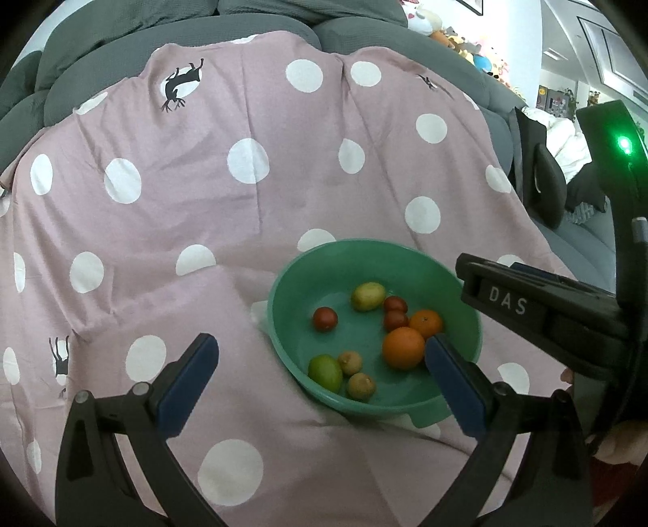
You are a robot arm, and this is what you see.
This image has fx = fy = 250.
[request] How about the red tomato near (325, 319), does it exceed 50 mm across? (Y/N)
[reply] N.
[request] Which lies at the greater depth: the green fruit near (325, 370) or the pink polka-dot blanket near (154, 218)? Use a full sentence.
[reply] Of the green fruit near (325, 370) and the pink polka-dot blanket near (154, 218), the more distant from the viewpoint is the pink polka-dot blanket.
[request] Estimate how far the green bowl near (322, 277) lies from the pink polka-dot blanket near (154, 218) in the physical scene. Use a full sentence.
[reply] Measured point to point, the pink polka-dot blanket near (154, 218) and the green bowl near (322, 277) are 269 mm apart.
